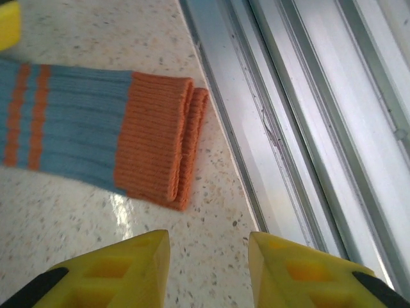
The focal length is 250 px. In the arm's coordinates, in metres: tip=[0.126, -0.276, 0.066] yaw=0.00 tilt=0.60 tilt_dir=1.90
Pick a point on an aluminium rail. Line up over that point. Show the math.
Aluminium rail: pixel (288, 128)
Going straight down, the gripper lands at: (229, 220)
Gap right in the picture ≈ 0.036 m
Gap up in the picture ≈ 0.056 m
Picture right, in the arm's axes = (cos(yaw), sin(yaw)) = (cos(0.00), sin(0.00)) = (1.000, 0.000)
Picture up, in the arm's axes = (-sin(yaw), cos(yaw)) = (0.000, 1.000)
Move = gap right × picture right + gap up × picture up = 0.036 × (1.000, 0.000) + 0.056 × (0.000, 1.000) = (0.036, 0.056) m
Target = tip + move = (0.126, -0.276) + (0.036, 0.056) = (0.162, -0.220) m
Distance to move = √(0.036² + 0.056²) = 0.067 m
Already lined up (within 0.02 m)? 0.067 ≥ 0.02, so no
